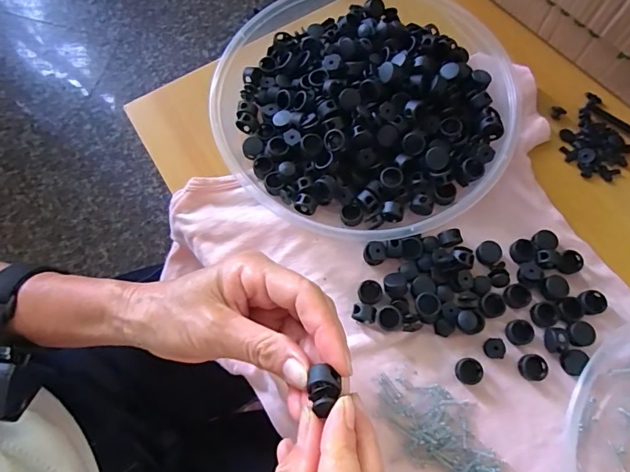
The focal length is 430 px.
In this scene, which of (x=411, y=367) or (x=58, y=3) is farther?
(x=58, y=3)

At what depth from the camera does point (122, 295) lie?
26.8cm

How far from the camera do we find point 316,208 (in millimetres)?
333

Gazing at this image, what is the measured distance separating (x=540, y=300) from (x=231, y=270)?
0.220 metres

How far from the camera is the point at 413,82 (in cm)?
32.3

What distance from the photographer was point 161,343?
0.250 metres

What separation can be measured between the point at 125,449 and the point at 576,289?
0.373 m

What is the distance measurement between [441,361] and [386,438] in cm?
6.2

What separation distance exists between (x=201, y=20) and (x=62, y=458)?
101.3 centimetres

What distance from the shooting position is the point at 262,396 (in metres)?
0.341

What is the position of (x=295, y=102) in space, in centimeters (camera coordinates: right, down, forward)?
(-1.5, -10.8, 34.1)

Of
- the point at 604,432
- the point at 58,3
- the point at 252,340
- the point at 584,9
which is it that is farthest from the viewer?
the point at 58,3

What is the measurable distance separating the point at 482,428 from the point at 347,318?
0.372 ft

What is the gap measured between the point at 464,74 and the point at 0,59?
1123 millimetres

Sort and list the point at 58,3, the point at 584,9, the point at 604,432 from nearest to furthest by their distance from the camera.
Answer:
the point at 604,432 < the point at 584,9 < the point at 58,3

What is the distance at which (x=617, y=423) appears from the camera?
0.916 feet

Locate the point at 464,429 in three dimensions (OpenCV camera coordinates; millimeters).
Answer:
(99, 127, 287)

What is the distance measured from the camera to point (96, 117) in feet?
3.192

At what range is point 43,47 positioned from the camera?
1.026 m

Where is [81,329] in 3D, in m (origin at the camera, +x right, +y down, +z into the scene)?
(-0.142, 0.057, 0.277)

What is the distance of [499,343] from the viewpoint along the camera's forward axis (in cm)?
29.3

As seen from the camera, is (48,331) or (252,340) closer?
(252,340)

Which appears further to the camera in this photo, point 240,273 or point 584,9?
point 584,9
